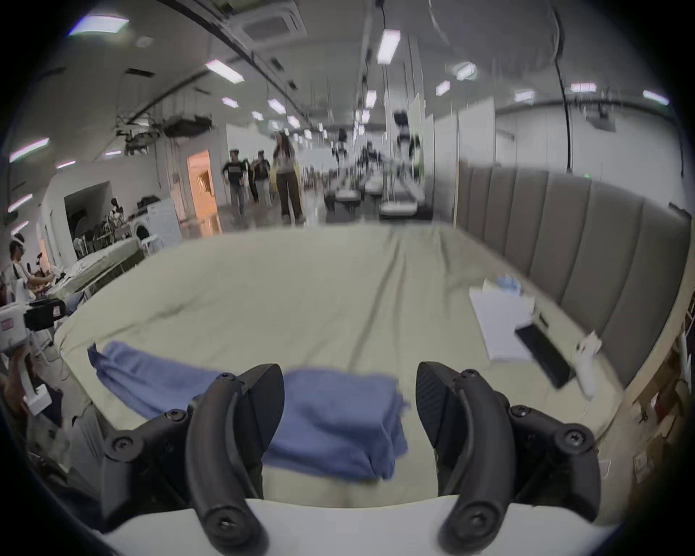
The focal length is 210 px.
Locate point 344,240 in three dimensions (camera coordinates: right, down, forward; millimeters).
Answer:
(-13, -165, 889)

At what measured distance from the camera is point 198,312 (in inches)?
17.74

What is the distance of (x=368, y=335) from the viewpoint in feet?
1.254

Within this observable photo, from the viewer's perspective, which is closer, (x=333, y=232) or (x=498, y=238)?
(x=498, y=238)

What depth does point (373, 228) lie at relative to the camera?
105.2 centimetres

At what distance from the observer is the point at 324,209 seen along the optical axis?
437.5cm

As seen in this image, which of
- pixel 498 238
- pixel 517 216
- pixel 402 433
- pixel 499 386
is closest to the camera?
pixel 402 433

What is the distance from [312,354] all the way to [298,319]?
4.18 inches

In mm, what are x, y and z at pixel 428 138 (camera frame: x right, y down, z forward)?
(1751, -3047, 3590)

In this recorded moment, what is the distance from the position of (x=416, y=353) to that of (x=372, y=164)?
205.32 inches

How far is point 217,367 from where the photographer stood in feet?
1.003

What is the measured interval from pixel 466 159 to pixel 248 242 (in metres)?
3.098

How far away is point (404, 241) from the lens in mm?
847

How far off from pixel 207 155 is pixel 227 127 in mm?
1244

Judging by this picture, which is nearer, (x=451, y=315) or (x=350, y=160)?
(x=451, y=315)

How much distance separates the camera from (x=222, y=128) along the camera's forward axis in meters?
5.061

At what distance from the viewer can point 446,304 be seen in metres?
0.446

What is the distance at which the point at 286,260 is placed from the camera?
72.8 centimetres

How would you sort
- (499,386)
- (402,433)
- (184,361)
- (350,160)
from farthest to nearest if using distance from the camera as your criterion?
(350,160) > (184,361) > (499,386) > (402,433)

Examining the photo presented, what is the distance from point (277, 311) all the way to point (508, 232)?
803 millimetres

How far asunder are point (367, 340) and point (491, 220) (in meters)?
0.738

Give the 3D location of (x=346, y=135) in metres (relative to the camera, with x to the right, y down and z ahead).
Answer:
(-0.023, -2.746, 3.372)

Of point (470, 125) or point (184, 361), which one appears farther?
point (470, 125)
